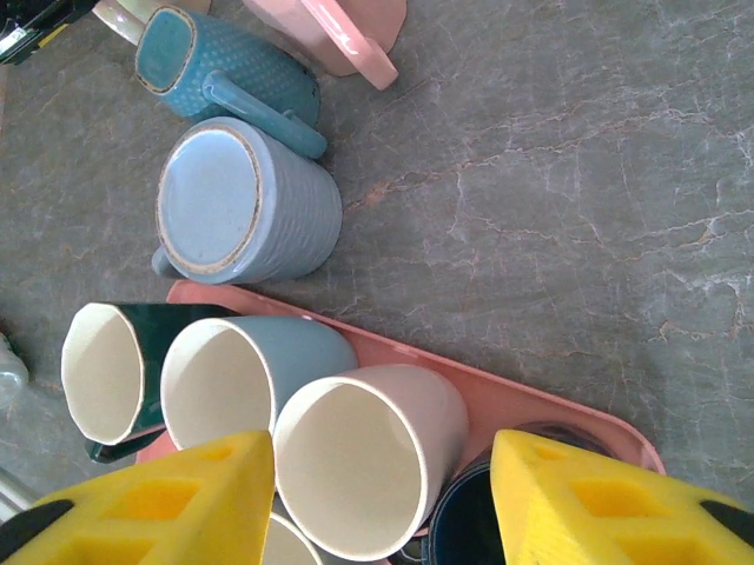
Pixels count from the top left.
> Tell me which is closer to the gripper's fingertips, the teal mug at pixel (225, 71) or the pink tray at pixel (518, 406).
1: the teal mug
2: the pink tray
2: the pink tray
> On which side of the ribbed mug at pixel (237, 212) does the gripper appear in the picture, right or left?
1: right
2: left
1: right
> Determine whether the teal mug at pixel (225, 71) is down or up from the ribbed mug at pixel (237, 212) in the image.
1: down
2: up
2: up
